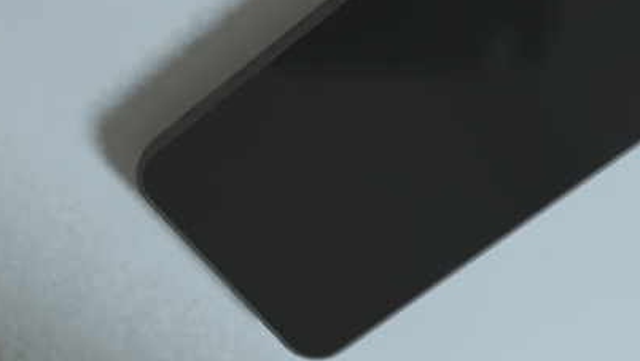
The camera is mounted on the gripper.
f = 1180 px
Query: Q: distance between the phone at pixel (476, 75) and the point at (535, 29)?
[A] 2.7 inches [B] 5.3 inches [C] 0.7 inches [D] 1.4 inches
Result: C
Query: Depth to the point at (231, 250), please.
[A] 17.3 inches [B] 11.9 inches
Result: B
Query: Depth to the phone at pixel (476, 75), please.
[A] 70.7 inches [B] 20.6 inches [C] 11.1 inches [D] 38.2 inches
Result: C
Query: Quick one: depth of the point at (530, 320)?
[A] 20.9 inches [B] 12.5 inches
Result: B
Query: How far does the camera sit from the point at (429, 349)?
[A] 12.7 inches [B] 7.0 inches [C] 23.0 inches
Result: A
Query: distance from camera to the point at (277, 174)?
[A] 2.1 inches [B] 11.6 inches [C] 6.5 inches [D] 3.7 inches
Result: B
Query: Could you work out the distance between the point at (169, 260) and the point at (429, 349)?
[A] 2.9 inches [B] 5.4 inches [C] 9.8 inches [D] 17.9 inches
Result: A
